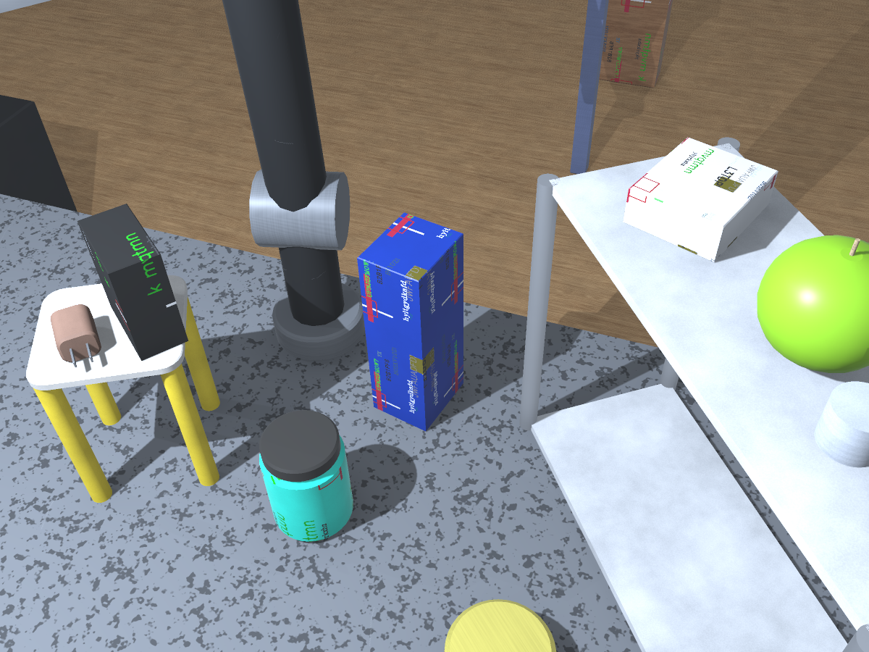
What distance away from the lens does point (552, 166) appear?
232.4cm

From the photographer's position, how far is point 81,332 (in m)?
0.674

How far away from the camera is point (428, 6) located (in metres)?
3.055

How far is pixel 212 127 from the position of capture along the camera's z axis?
2.505 metres

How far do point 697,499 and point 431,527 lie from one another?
24.1 centimetres

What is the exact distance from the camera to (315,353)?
2.954 feet

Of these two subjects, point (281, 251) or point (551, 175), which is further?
point (281, 251)

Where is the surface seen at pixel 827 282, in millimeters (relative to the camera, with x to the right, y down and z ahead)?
(209, -23, 453)

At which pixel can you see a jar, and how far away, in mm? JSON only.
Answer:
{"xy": [306, 475], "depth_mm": 687}

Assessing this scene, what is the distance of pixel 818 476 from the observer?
44.7cm

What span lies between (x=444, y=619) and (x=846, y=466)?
36.7 centimetres

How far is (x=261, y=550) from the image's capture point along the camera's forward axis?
75.1 centimetres

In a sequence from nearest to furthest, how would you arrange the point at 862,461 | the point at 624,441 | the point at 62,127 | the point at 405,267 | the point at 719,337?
1. the point at 862,461
2. the point at 719,337
3. the point at 405,267
4. the point at 624,441
5. the point at 62,127

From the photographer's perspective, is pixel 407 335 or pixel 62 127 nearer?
pixel 407 335

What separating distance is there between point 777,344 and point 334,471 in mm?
371

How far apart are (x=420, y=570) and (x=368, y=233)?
1.475m

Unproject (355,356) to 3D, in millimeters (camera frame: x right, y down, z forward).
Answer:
(-84, 32, 917)

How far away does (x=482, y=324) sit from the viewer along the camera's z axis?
946 millimetres
